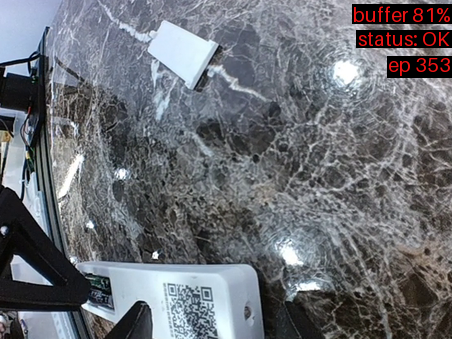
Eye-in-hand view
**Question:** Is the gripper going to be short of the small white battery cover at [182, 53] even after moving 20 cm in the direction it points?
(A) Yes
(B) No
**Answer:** B

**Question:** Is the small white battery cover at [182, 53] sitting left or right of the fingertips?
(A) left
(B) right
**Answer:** A

